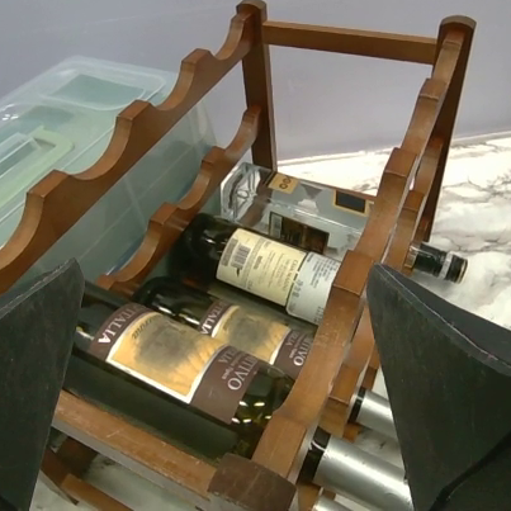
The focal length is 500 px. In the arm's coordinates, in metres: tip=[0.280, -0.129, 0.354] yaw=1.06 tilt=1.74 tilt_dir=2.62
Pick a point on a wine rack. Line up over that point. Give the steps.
Wine rack: at (283, 454)
Where the gripper would land: (255, 480)
Error right in the image ≈ 0.015 m
Error up in the image ≈ -0.018 m, after correcting for the viewing angle (in raw pixels, the point is above the landing spot)
Image right, in the arm's axes = (cos(yaw), sin(yaw)) = (cos(1.06), sin(1.06)) = (0.489, 0.872)
Image up, in the arm's axes = (-sin(yaw), cos(yaw)) = (-0.872, 0.489)
Move = error right × image right + error up × image up = 0.015 × (0.489, 0.872) + (-0.018) × (-0.872, 0.489) = (0.023, 0.004) m
Goal = tip + move = (0.280, -0.129) + (0.023, 0.004) = (0.303, -0.125) m
Distance to move = √(0.023² + 0.004²) = 0.023 m
Already lined up (within 0.02 m)? 0.023 ≥ 0.02, so no
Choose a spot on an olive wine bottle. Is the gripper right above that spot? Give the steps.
Olive wine bottle: at (291, 277)
Where the gripper would land: (255, 480)
Error right in the image ≈ 0.032 m
Error up in the image ≈ 0.228 m
Image right, in the arm's axes = (cos(yaw), sin(yaw)) = (cos(1.06), sin(1.06)) = (0.489, 0.872)
Image up, in the arm's axes = (-sin(yaw), cos(yaw)) = (-0.872, 0.489)
Move = error right × image right + error up × image up = 0.032 × (0.489, 0.872) + 0.228 × (-0.872, 0.489) = (-0.183, 0.139) m
Goal = tip + move = (0.280, -0.129) + (-0.183, 0.139) = (0.097, 0.010) m
Distance to move = √((-0.183)² + 0.139²) = 0.230 m
Lined up (within 0.02 m)? 0.230 ≥ 0.02, so no
